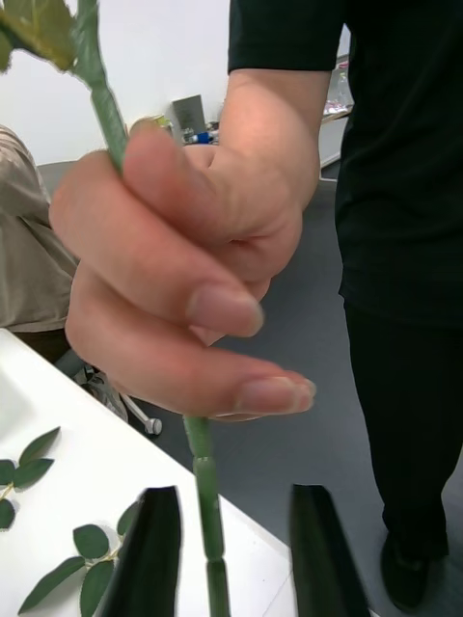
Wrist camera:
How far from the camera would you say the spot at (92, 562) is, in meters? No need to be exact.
about 0.42m
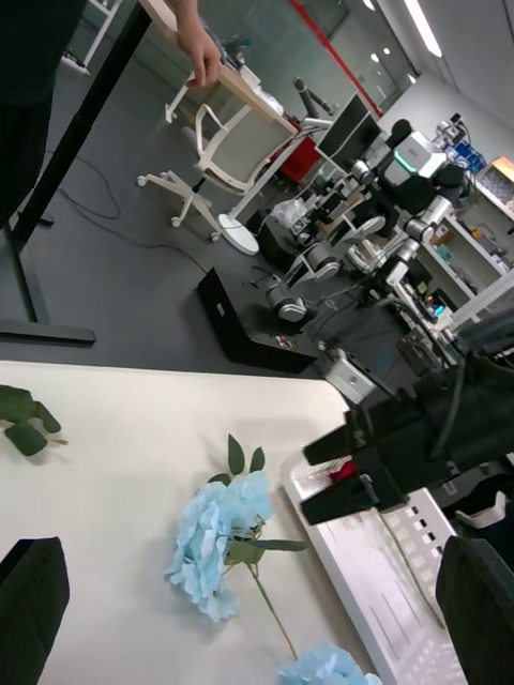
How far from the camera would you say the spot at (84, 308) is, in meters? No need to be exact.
about 1.82m
